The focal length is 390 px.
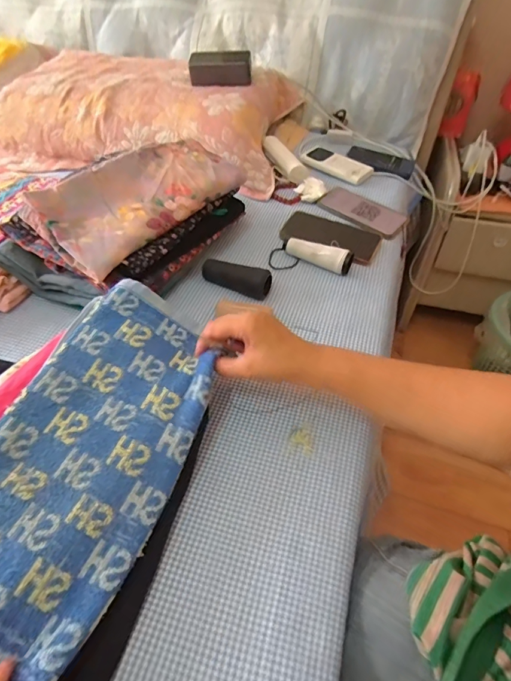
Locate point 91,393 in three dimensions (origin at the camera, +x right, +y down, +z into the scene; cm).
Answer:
(-16.2, 5.3, 38.0)

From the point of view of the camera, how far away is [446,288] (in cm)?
106.0

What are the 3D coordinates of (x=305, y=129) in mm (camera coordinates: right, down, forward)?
(122, -519, 951)

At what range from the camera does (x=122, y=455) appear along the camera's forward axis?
1.146 ft

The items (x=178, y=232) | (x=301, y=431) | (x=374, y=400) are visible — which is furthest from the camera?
(x=178, y=232)

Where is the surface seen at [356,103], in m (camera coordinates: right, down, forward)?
(0.240, -0.565, 0.925)

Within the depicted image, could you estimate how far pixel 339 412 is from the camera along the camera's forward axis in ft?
1.496

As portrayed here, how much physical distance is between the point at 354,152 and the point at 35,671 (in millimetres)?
987

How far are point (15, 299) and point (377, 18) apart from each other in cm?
93.9

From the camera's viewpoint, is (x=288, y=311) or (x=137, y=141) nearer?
(x=288, y=311)

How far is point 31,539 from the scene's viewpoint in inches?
11.87

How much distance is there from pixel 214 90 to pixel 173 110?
10.6cm

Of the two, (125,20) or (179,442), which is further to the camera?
(125,20)

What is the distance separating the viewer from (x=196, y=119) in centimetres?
74.2

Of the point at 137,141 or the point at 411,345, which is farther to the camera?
the point at 411,345

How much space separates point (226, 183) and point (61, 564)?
1.743 feet

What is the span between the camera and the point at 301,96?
2.960 feet

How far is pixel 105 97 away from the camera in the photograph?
0.785 meters

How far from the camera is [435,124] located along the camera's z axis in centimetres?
99.2

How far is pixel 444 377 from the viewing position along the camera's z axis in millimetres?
375

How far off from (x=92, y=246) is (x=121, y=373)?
0.639 feet

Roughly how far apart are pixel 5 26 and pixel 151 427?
130.7cm

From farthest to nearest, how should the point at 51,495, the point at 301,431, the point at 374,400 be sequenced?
the point at 301,431, the point at 374,400, the point at 51,495
